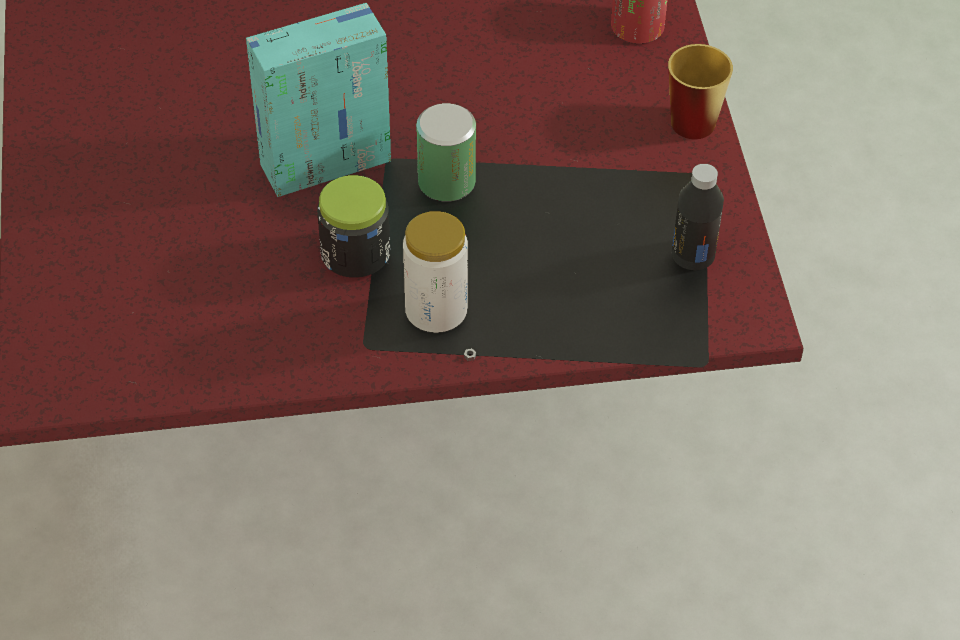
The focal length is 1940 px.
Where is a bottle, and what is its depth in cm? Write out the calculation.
Location: (698, 220)
Endpoints: (677, 213), (720, 220)
Span in the image = √((720 − 677)² + (220 − 213)²) = 44 px
True span ≈ 5.3 cm
Distance from the camera = focal length × true span ÷ span in the image = 1940 × 5.3 ÷ 44 = 233.7 cm
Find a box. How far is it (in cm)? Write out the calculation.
Location: (320, 98)
Endpoints: (255, 119), (387, 80)
Span in the image = √((387 − 255)² + (119 − 80)²) = 138 px
True span ≈ 17.1 cm
Distance from the camera = focal length × true span ÷ span in the image = 1940 × 17.1 ÷ 138 = 240.4 cm
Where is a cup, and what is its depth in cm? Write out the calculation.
Location: (697, 88)
Endpoints: (700, 44), (700, 138)
Span in the image = 138 − 44 = 94 px
True span ≈ 12.2 cm
Distance from the camera = focal length × true span ÷ span in the image = 1940 × 12.2 ÷ 94 = 251.8 cm
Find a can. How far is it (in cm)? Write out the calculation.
Location: (446, 152)
Endpoints: (446, 104), (446, 201)
Span in the image = 201 − 104 = 97 px
True span ≈ 12.5 cm
Distance from the camera = focal length × true span ÷ span in the image = 1940 × 12.5 ÷ 97 = 250.0 cm
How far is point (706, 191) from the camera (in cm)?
232.2
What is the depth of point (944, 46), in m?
3.87
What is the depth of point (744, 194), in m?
2.50
